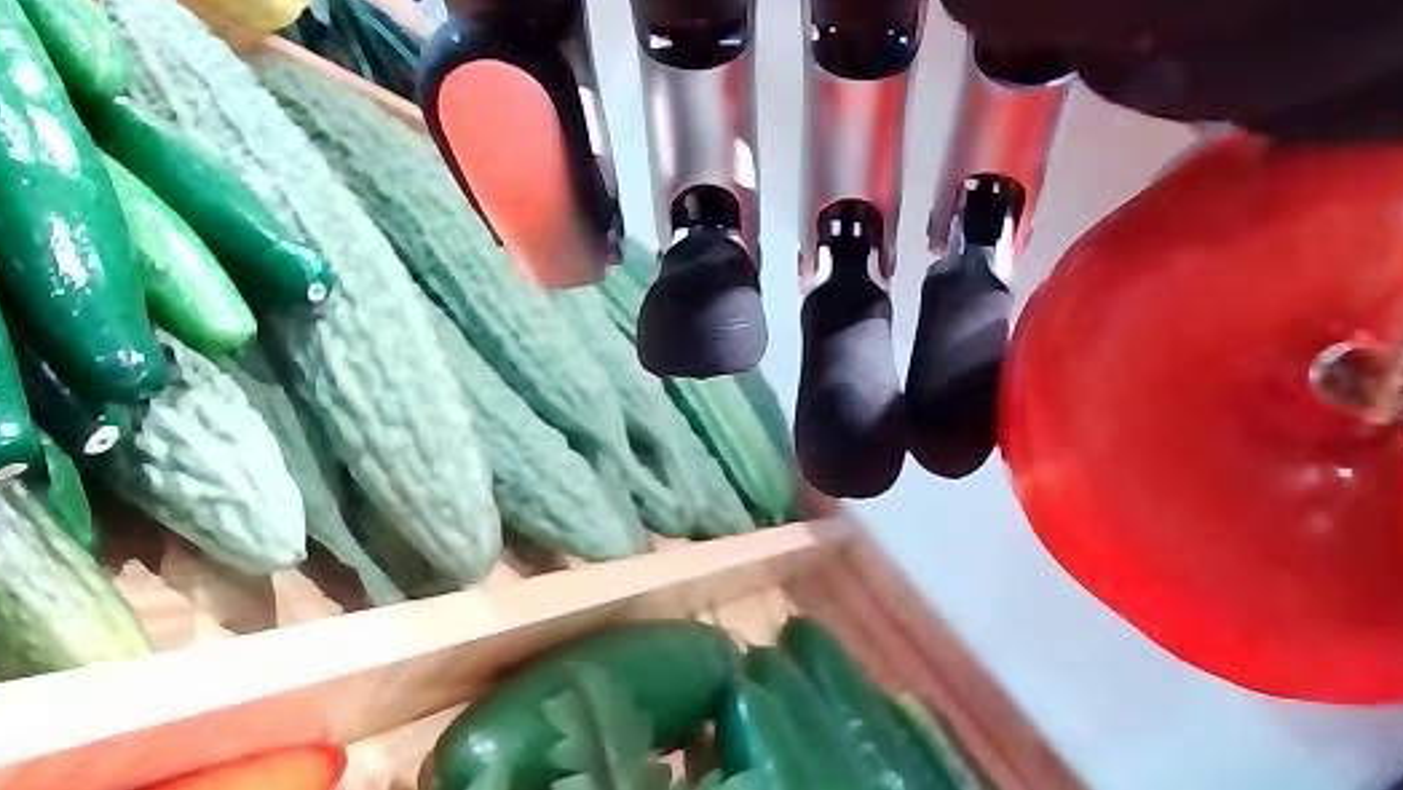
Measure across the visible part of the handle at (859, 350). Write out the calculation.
Physical size: about 1.4 cm
Edges: (804, 350), (892, 350)
Apparent size = 892 - 804 = 88 px
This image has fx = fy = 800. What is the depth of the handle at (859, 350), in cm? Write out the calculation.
Depth = focal length * physical size / apparent size = 800 * 1.4 / 88 = 12.7 cm
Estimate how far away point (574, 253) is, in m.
0.118
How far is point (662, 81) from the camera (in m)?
0.115
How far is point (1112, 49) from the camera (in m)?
0.066
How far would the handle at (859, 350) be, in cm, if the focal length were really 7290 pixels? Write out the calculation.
Depth = focal length * physical size / apparent size = 7290 * 1.4 / 88 = 116.0 cm
